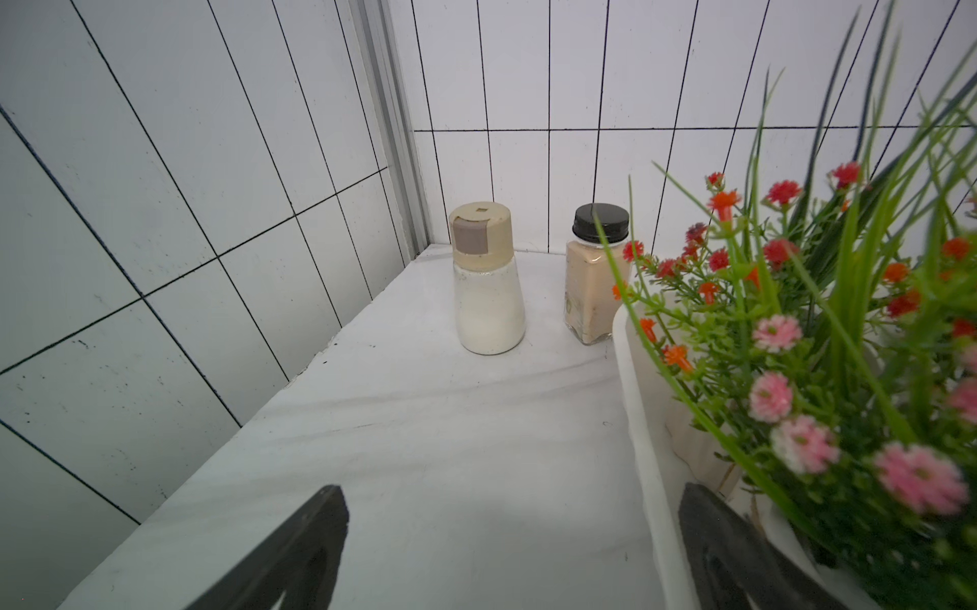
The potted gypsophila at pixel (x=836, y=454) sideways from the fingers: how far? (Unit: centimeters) right by 6.4 centimeters
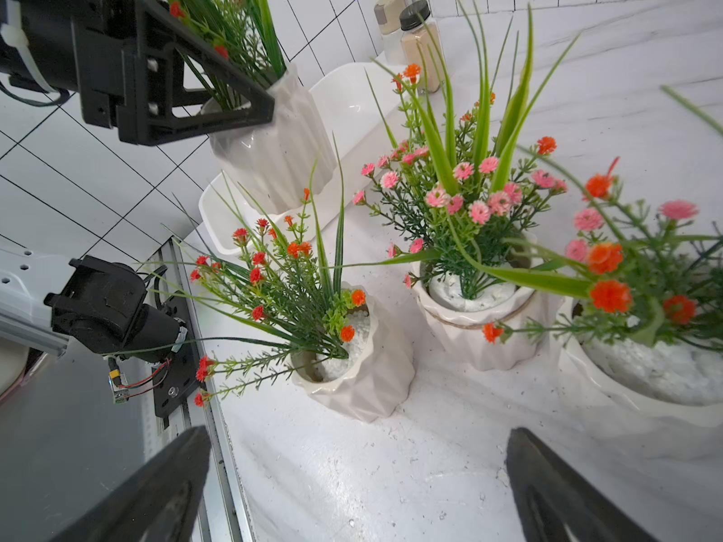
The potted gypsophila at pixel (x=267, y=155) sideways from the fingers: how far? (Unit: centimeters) left by 6.8 centimeters
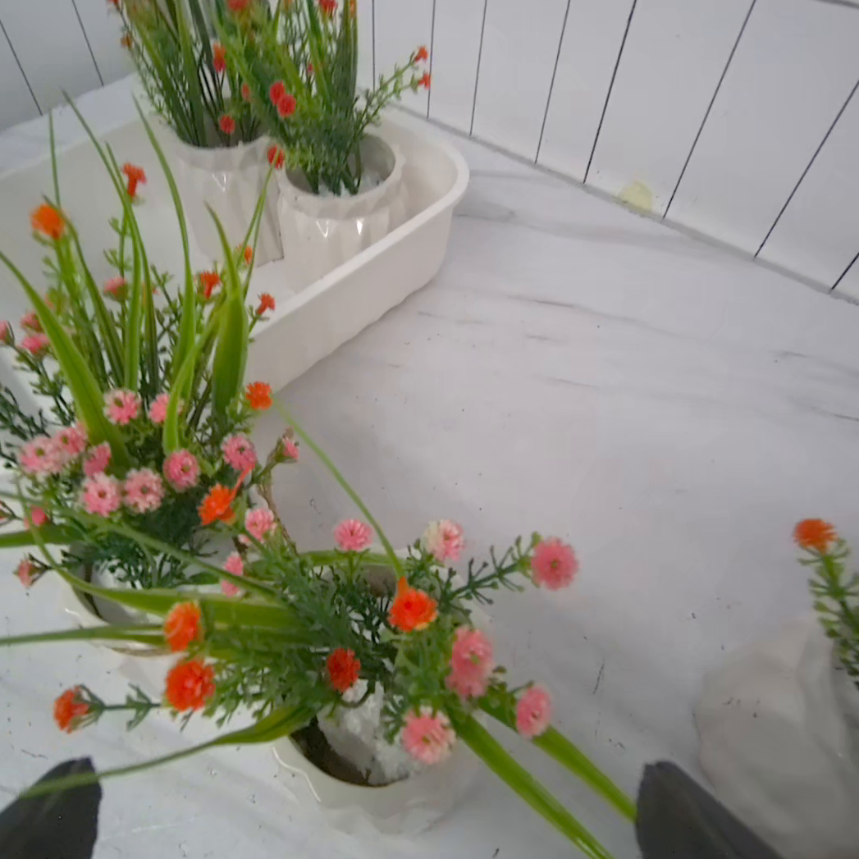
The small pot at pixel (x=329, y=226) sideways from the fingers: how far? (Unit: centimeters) left by 2.5 centimeters
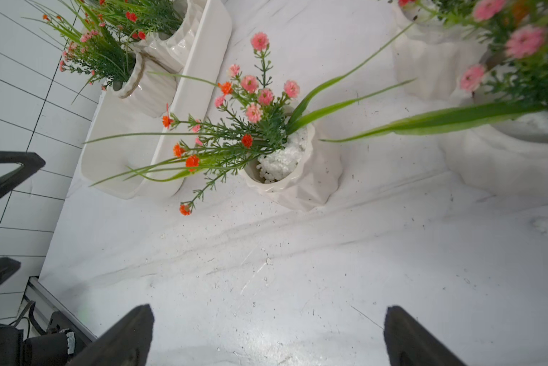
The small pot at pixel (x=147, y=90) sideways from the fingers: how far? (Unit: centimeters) left by 21.8 centimeters
